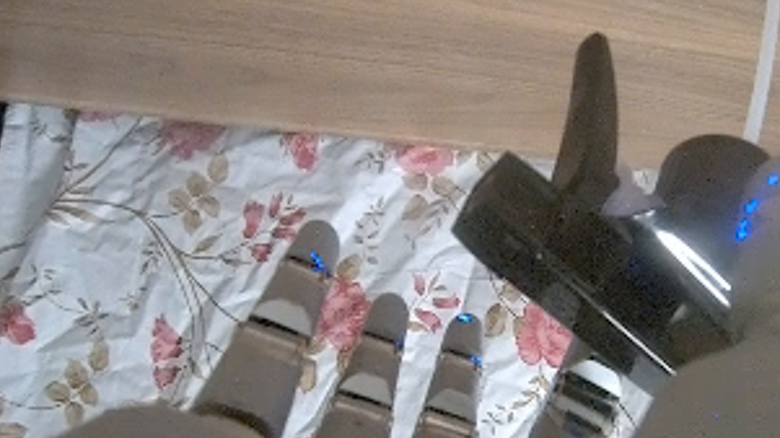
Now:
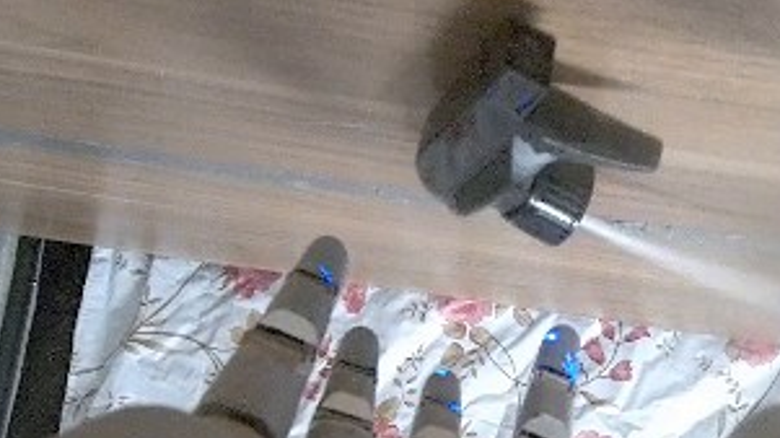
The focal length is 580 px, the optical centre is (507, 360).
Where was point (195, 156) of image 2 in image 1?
out of view
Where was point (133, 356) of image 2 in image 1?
[59, 225]
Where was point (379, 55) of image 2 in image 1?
out of view
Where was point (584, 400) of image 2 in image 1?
hidden
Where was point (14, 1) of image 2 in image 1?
out of view
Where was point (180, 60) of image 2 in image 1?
out of view
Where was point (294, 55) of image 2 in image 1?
out of view
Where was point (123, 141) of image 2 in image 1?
out of view
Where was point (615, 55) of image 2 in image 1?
out of view
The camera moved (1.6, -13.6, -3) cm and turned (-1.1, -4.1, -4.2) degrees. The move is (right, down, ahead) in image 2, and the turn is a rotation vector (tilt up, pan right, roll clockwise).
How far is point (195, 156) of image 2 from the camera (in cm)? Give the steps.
Same point in image 1: out of view, so can't triangulate
Estimated depth ~ 27.7 cm
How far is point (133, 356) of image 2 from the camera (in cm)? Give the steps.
Same point in image 1: (59, 225)
Lens distortion: small, but non-square pixels can throw off triangulation
Estimated depth ~ 54.7 cm
